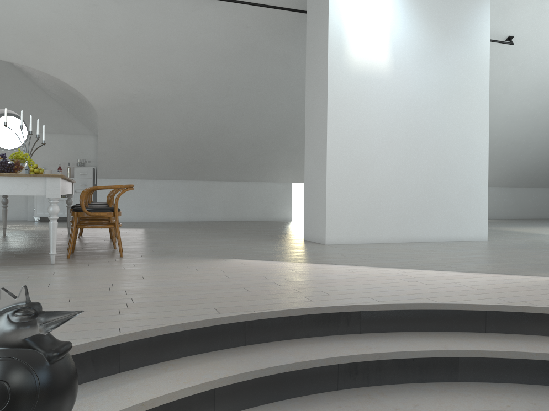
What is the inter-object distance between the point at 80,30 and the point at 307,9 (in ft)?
11.2

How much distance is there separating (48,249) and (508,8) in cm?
832

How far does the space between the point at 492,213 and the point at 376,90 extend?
8878 millimetres

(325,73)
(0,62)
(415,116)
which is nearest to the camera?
(325,73)

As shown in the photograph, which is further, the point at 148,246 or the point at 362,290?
the point at 148,246

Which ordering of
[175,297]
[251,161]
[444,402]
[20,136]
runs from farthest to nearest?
[20,136] > [251,161] > [175,297] > [444,402]

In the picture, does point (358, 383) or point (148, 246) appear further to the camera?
point (148, 246)

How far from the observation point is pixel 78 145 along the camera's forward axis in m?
10.6

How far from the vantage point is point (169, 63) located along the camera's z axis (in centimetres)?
808

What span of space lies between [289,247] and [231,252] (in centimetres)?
90

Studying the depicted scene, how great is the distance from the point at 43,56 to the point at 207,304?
20.7ft

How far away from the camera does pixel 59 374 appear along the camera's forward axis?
1.37 meters

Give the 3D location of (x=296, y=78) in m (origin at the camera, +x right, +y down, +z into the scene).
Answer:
(0.41, -2.33, 8.92)

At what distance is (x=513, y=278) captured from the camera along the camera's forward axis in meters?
3.96

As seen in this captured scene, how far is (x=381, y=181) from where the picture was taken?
6.61m

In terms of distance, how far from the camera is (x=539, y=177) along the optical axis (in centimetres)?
1389

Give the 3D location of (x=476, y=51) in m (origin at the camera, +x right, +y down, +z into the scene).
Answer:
(2.96, -2.26, 7.11)

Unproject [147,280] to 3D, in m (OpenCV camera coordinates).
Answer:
(-0.94, 0.56, 3.64)

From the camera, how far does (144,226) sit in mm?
9147

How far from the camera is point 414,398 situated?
2.46m

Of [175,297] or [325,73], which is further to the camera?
[325,73]

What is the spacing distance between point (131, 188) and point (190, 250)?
1.00m

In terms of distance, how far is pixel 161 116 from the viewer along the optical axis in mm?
9027
